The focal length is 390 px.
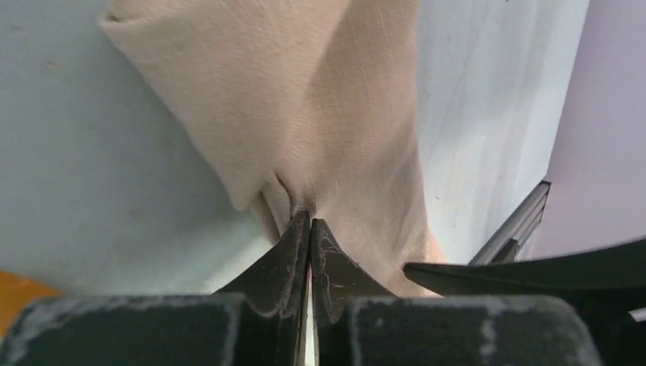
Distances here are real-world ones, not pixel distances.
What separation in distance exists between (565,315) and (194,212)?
108 mm

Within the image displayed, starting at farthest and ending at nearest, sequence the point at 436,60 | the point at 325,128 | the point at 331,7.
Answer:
the point at 436,60 > the point at 325,128 > the point at 331,7

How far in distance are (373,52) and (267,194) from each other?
66mm

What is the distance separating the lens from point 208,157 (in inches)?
4.53

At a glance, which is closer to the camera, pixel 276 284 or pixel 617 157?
pixel 276 284

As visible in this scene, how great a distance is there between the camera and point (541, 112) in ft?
1.635

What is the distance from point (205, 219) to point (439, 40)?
17.3cm

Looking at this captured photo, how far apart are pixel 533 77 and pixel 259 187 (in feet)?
1.302

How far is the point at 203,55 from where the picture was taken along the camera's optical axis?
99 millimetres

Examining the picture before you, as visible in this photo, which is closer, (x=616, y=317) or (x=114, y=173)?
(x=114, y=173)

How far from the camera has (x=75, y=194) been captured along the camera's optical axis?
0.307 feet

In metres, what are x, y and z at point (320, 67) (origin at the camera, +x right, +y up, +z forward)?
(-0.001, 0.041, 0.136)

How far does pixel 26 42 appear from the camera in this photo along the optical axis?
78 mm

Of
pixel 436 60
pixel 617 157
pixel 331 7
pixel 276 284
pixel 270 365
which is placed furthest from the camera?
pixel 617 157

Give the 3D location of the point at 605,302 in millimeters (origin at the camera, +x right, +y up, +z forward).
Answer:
(105, -45, 147)

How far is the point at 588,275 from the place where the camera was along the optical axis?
0.493ft

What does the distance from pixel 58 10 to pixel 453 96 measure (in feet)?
0.765

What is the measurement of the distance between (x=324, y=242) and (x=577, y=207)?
72.1cm

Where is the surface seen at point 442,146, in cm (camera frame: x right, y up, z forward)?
(8.3, 2.5, 27.1)

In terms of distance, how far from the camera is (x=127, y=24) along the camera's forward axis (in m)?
0.090

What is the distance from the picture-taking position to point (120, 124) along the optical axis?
9.8 centimetres

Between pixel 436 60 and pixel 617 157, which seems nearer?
pixel 436 60

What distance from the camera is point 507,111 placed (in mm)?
376
